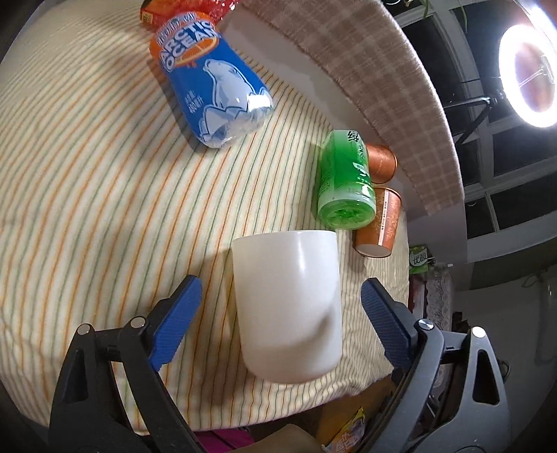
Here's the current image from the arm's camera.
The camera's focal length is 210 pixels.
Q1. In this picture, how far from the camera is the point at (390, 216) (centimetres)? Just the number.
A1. 27

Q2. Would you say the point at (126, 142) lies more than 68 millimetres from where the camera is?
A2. yes

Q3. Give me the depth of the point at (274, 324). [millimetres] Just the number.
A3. 111

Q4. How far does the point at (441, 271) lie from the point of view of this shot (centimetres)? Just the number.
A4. 95

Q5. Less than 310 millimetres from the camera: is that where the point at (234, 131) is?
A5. yes

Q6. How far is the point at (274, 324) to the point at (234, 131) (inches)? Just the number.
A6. 5

